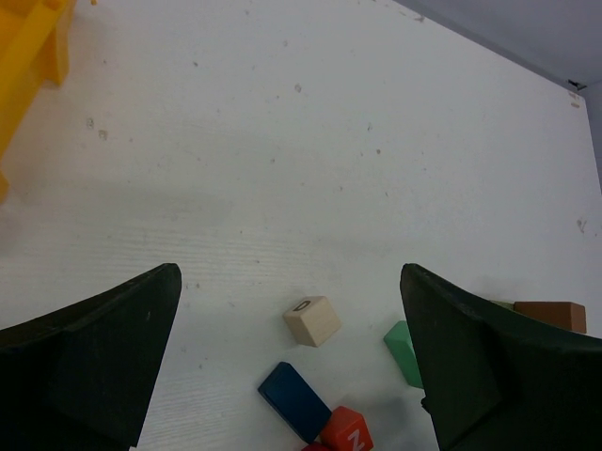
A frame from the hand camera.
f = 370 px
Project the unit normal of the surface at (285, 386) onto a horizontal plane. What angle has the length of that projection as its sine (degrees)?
2
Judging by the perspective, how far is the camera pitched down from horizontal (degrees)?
59
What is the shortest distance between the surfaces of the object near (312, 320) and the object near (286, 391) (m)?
0.02
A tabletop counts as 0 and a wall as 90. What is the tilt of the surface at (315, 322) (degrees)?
4
